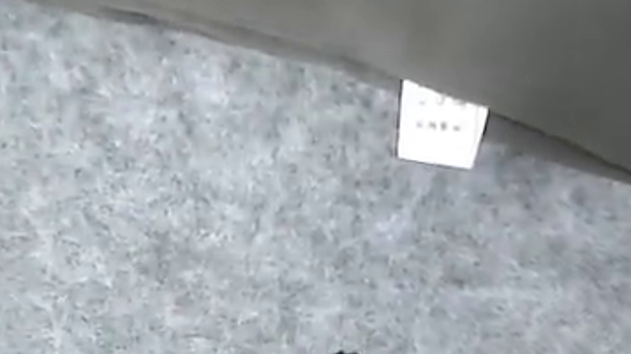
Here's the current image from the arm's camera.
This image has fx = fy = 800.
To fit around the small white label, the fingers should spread 0.6 in.
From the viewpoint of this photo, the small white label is 5.9 in away.
